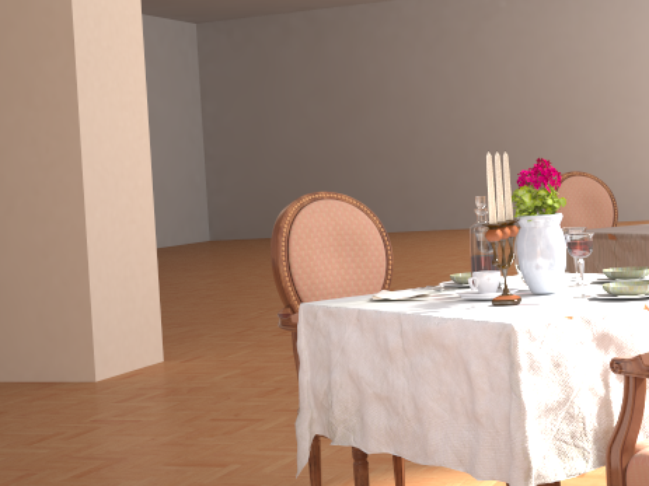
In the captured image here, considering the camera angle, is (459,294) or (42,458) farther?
(42,458)

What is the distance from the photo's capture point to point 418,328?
2.53 metres

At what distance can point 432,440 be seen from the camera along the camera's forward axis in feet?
8.25

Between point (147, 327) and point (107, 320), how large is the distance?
1.28 ft

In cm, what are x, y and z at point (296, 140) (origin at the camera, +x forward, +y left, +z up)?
(2217, 50, 183)

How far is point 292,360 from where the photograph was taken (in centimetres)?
680

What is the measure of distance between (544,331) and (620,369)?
16 cm

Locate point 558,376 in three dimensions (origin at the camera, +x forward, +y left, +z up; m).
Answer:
(2.34, -0.44, -0.25)

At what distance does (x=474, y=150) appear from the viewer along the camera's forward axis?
20820 mm

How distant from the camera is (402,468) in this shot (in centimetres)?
361

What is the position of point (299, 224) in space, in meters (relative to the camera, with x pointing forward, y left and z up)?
(3.50, 0.07, 0.05)

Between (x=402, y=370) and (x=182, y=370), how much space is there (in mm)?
4253

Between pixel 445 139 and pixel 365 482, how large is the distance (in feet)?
59.7

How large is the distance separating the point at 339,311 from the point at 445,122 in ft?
60.5

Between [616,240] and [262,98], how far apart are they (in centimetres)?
1776

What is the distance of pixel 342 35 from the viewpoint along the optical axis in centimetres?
2165

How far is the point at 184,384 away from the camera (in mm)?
6248

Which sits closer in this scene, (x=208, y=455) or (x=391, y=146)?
(x=208, y=455)

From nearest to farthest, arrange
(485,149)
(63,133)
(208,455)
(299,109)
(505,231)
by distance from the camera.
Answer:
(505,231) < (208,455) < (63,133) < (485,149) < (299,109)

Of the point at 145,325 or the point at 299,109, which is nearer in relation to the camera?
the point at 145,325

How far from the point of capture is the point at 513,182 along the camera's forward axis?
20.6 metres

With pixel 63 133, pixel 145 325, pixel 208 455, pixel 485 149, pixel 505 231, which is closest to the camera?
pixel 505 231

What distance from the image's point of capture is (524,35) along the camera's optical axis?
20304 millimetres
